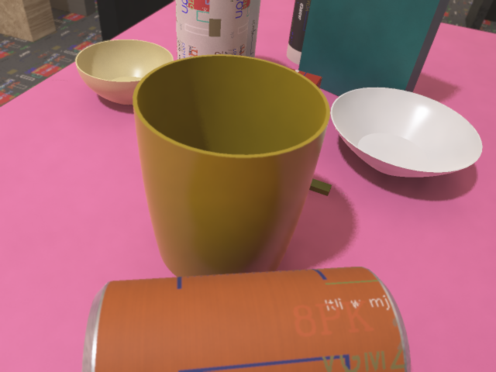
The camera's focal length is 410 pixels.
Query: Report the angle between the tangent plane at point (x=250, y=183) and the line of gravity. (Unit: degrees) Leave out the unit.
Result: 0
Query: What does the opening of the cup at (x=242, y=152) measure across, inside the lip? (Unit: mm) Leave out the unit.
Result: 91
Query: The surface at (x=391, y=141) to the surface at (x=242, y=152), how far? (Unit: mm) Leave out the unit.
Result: 154
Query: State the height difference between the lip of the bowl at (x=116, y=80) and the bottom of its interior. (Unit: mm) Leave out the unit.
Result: 30
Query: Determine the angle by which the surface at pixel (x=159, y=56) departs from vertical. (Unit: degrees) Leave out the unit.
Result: 16
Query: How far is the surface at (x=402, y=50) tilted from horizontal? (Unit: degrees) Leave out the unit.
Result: 90
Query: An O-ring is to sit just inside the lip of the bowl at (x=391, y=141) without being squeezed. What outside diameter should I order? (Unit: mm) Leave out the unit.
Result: 115
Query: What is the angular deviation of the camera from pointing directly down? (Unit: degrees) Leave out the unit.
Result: 48
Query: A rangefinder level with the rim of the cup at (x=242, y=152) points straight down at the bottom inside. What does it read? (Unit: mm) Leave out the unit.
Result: 100
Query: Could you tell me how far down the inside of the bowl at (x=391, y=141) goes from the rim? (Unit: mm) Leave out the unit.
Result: 29
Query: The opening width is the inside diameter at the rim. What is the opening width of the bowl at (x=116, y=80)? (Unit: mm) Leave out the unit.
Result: 81
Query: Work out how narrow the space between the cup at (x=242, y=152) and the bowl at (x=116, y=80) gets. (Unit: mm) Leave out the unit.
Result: 107
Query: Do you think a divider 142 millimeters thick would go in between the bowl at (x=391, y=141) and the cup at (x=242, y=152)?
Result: Nope.
